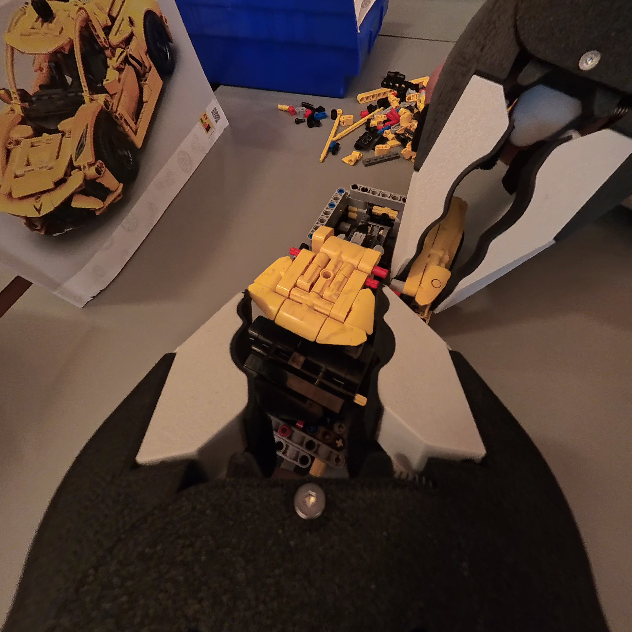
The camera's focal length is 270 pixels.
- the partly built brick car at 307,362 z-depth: 142 millimetres
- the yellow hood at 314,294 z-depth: 139 millimetres
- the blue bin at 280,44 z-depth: 308 millimetres
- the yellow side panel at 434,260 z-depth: 164 millimetres
